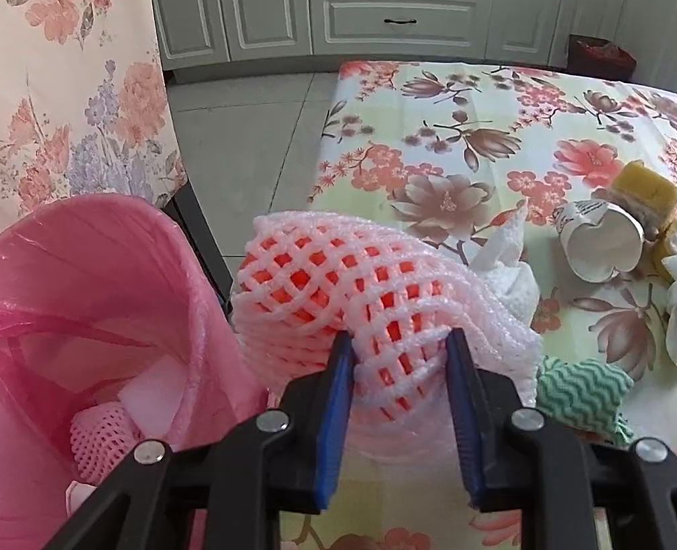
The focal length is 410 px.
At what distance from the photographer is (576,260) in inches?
9.04

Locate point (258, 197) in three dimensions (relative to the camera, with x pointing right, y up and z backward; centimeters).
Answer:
(-24.6, 23.1, -123.1)

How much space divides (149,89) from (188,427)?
21.40 inches

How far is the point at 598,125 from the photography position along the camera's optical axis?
36.0 centimetres

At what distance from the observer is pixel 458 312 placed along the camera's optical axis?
119 millimetres

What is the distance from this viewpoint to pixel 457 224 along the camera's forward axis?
0.964 feet

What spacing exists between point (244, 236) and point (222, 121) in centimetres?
65.7

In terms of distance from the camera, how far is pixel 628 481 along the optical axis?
5.8 cm

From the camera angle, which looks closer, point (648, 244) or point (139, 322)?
point (648, 244)

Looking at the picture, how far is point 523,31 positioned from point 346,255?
1.753 metres

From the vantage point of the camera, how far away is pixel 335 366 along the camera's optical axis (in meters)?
0.106

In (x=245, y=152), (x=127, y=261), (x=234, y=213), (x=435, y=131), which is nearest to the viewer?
(x=127, y=261)

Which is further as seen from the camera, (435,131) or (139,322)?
(435,131)

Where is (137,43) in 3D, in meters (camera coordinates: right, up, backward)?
(-0.295, 0.310, -0.465)

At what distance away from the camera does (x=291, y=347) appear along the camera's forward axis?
0.428ft

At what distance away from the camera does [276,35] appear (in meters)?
1.534

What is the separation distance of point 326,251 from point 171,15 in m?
1.890

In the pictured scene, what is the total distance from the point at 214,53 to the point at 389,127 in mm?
1634

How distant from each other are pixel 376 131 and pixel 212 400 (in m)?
0.292

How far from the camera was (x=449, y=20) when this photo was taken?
139.0cm

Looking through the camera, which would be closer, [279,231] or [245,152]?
[279,231]

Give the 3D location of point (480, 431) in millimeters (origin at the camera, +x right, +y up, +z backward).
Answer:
(28, -32, -76)

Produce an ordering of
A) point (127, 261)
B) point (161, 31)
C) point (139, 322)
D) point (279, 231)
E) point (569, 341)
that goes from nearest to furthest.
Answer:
point (279, 231)
point (569, 341)
point (127, 261)
point (139, 322)
point (161, 31)
